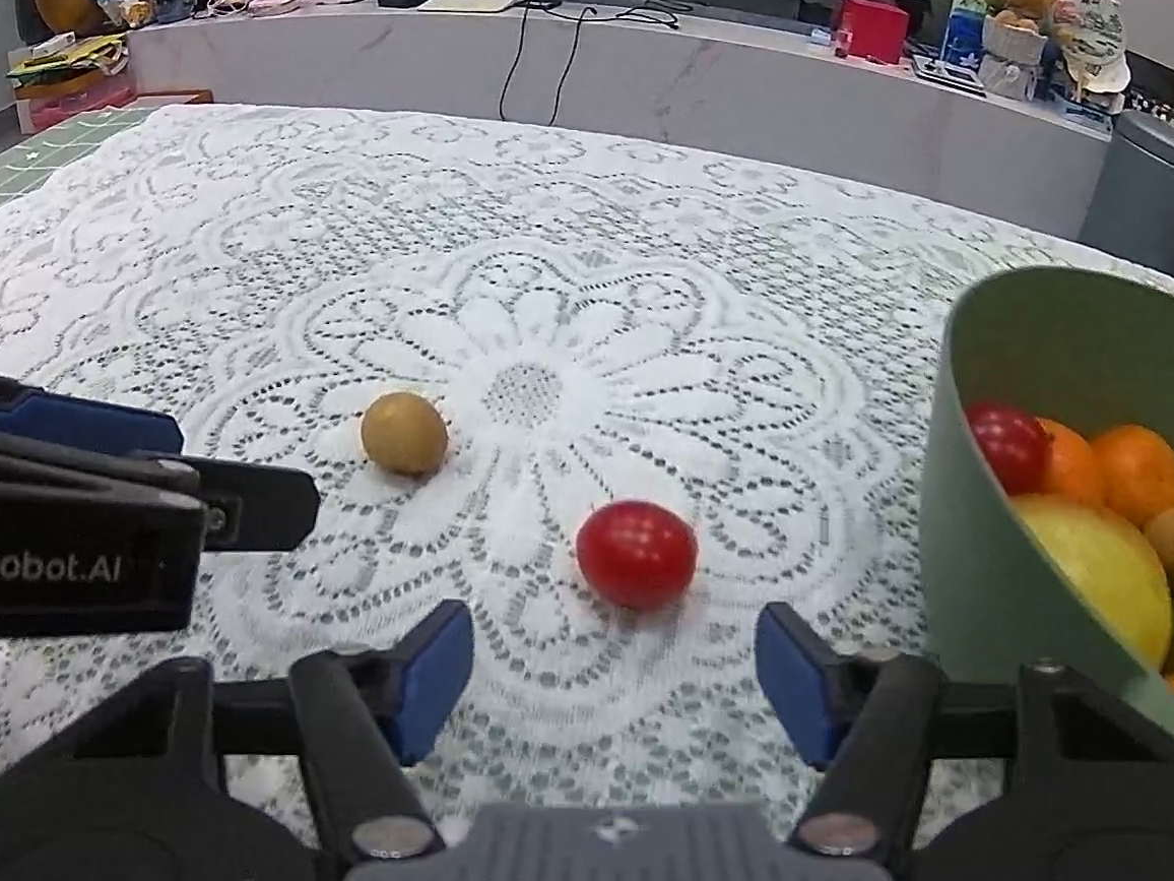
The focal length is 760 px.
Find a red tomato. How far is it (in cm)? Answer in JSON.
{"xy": [636, 553], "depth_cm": 19.4}
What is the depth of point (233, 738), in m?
0.079
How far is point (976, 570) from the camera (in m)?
0.144
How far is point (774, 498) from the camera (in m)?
0.242
